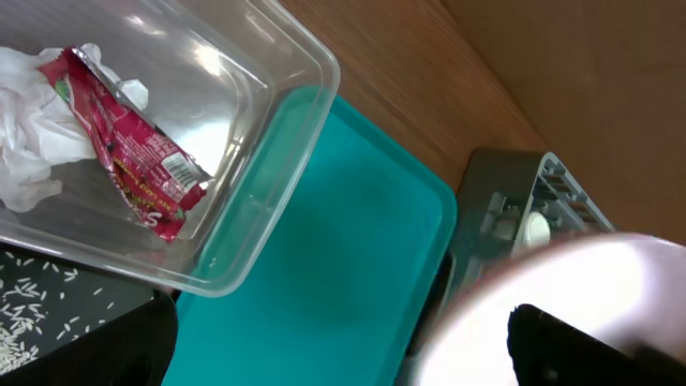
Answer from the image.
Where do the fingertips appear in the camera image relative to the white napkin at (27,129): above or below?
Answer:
Below.
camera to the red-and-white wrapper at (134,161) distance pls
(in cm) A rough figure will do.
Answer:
24 cm.
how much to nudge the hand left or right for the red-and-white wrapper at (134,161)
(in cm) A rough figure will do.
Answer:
Left: 15 cm.
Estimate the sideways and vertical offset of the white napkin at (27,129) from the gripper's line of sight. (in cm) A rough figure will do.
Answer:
Left: 19 cm; up: 2 cm.
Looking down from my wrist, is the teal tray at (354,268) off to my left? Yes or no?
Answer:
No.
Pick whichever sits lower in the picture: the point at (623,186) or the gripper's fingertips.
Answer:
The gripper's fingertips.
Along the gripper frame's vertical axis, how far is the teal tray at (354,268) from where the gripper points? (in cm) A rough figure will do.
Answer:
Down: 19 cm.
